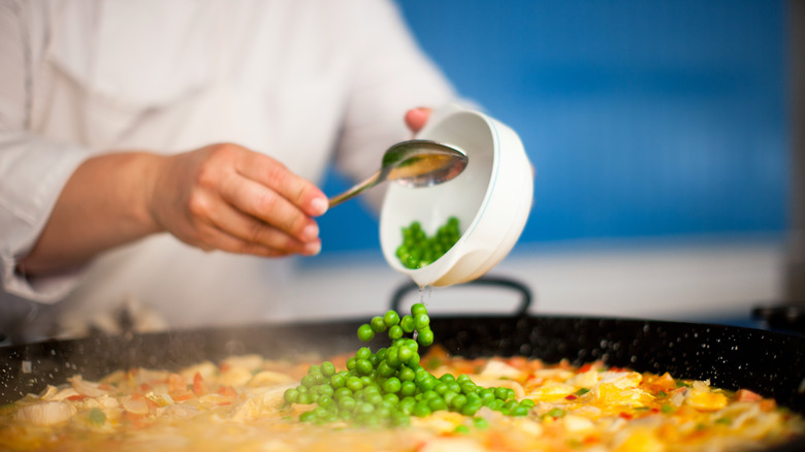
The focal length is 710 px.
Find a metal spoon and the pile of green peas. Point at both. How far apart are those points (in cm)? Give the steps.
Metal spoon: at (413, 166), depth ≈ 46.3 cm
Pile of green peas: at (395, 382), depth ≈ 42.3 cm
Gap across the image ≈ 13.3 cm
Depth gap = 46.3 - 42.3 = 4.0 cm
Straight-line distance = sqrt(gap across the image^2 + depth gap^2) = sqrt(13.3^2 + 4.0^2) = 13.9 cm
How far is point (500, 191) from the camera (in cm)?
41.0
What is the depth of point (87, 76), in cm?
63.5
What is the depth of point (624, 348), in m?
0.53
